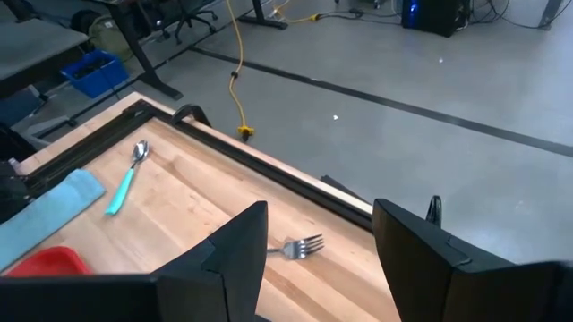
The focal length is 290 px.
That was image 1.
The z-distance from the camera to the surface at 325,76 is 2.323 m.
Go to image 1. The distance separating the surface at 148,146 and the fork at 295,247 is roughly 0.438 m.
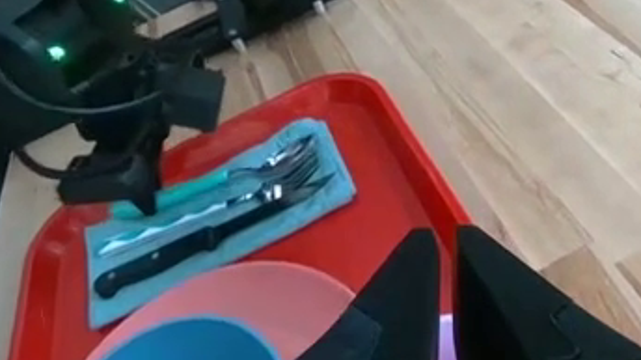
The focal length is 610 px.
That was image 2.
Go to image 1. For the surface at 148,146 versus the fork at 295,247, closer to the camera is the fork at 295,247.
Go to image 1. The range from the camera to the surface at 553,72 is 1.873 m.
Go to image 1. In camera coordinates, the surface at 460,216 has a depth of 1.311 m.
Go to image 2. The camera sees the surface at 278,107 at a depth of 0.590 m.
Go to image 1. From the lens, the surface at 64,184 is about 0.625 m away.
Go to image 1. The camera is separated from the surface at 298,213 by 0.476 m.
